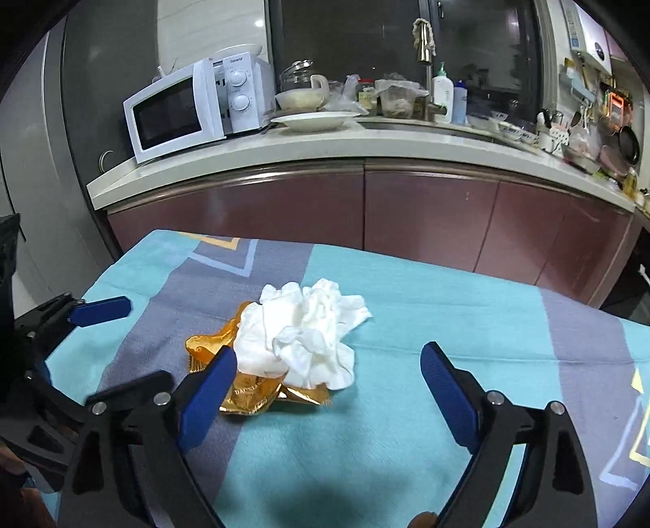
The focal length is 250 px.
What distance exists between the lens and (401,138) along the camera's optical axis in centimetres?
42.5

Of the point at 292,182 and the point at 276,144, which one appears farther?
the point at 292,182

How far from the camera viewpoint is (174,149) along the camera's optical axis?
55.7 centimetres

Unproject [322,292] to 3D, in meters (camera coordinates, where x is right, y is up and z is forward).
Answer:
(-0.003, -0.008, 0.176)

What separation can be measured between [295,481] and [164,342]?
0.558ft

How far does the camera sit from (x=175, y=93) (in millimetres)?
438

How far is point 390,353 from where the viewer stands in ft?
0.587

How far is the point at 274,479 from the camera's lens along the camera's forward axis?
116 millimetres

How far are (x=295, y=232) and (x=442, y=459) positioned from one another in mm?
522

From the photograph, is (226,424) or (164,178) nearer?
(226,424)

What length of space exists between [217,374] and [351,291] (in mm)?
155

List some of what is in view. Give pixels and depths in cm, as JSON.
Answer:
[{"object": "slippery gold wrapper", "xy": [251, 395], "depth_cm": 13.3}]

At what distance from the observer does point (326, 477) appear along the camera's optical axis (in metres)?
0.117

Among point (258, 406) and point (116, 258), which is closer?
point (258, 406)

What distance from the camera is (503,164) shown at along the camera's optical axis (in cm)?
42.9

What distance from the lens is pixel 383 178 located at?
0.478 meters

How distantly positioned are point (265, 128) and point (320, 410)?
0.745m

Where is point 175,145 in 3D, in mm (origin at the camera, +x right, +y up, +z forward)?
(-442, 396, 547)
